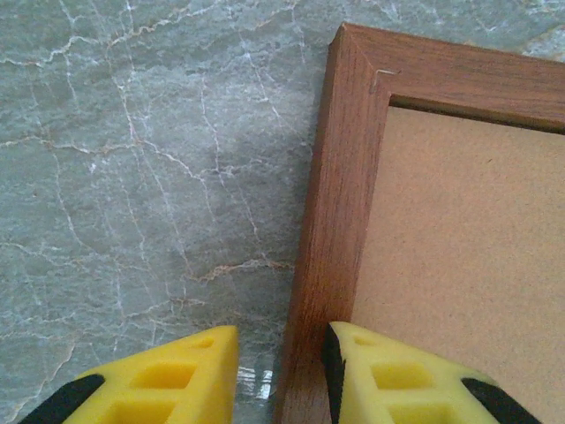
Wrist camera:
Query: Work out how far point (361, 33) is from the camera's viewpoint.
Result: 3.5 inches
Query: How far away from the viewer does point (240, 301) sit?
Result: 4.2 inches
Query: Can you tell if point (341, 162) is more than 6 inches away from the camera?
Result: nope
